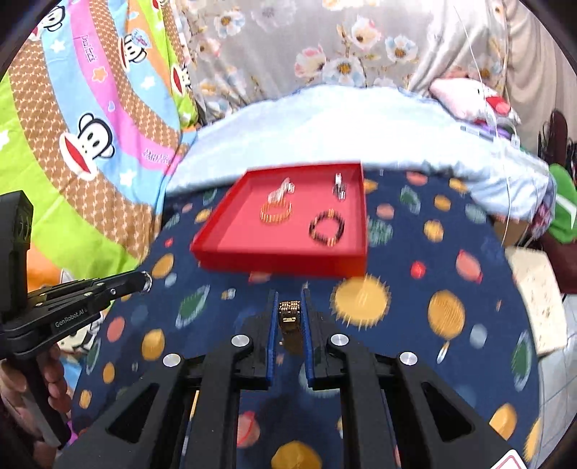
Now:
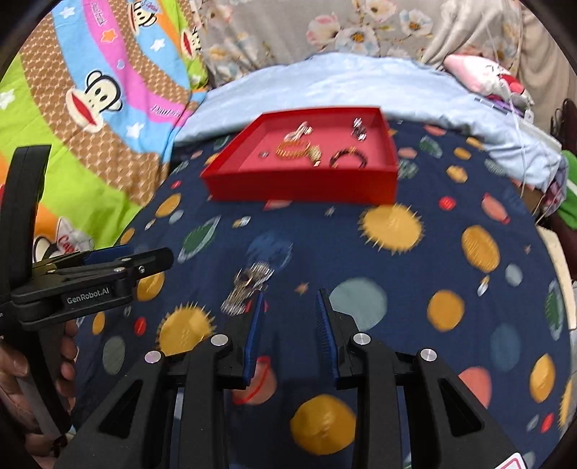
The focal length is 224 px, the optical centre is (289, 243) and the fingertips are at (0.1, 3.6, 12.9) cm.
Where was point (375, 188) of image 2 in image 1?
[346, 264]
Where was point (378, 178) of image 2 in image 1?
[347, 259]
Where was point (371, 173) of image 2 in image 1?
[340, 257]
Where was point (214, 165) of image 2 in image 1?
[201, 235]
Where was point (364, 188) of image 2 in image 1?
[336, 264]
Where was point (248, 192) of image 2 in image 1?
[233, 263]
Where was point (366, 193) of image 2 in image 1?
[339, 269]
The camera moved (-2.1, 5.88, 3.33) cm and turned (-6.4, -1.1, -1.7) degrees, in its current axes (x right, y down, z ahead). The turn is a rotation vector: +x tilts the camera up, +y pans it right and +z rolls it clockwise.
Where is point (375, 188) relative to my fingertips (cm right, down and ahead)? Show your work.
Match in image 1: (346, 264)
Lens distortion: too large to triangulate
Depth by eye ≈ 22.0 cm
Right of the camera ≈ 9.1 cm
Down from the camera ≈ -5.8 cm
From the fingertips = (right, down, depth) - fingertips = (9.1, -5.8, 22.0) - (0.1, 3.6, 12.9) = (9.0, -9.4, 9.1) cm
Would the fingertips close on that exact spot? no
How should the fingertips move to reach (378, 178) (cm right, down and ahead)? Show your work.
Match in image 1: (347, 259)
Lens distortion: too large to triangulate
Depth by eye ≈ 20.9 cm
Right of the camera ≈ 9.0 cm
Down from the camera ≈ -6.7 cm
From the fingertips = (right, down, depth) - fingertips = (9.0, -6.7, 20.9) - (0.1, 3.6, 12.9) = (8.9, -10.3, 8.0) cm
Would the fingertips close on that exact spot? no
